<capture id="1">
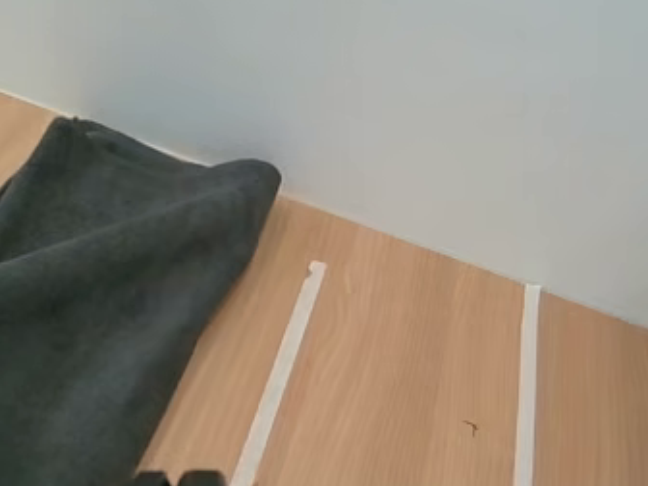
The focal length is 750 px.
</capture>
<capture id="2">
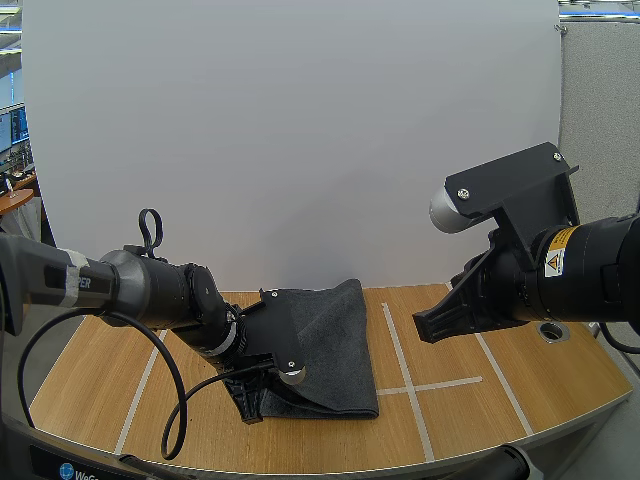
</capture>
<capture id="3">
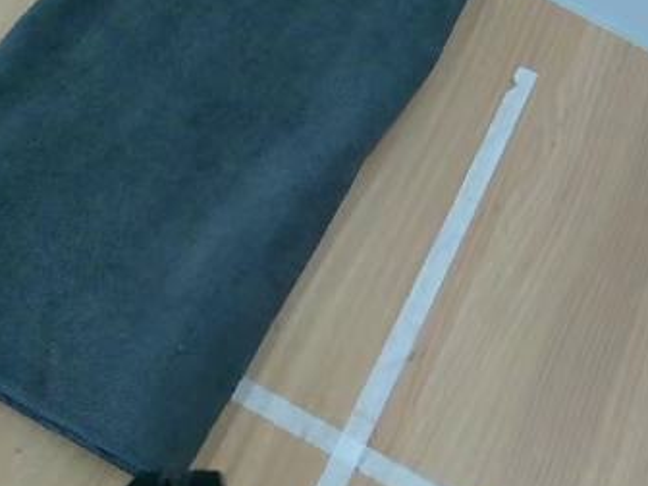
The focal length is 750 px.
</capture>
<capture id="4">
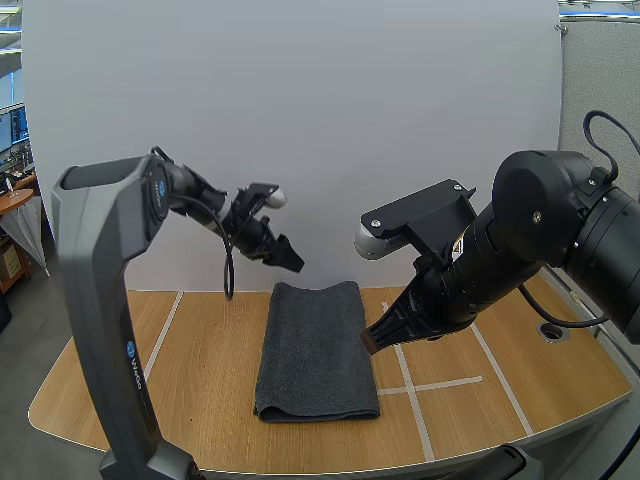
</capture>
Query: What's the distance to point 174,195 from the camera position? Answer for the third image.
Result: Approx. 34.6 centimeters
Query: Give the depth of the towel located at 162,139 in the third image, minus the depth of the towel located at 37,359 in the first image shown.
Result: -5.6 centimeters
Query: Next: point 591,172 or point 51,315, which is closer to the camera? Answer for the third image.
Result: Point 51,315
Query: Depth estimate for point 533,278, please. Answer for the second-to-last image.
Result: Approx. 38.5 centimeters
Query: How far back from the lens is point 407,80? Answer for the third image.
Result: Approx. 39.5 centimeters
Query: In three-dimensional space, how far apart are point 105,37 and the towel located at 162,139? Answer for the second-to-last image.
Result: Approx. 6.6 centimeters
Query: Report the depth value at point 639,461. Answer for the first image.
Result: Approx. 50.0 centimeters
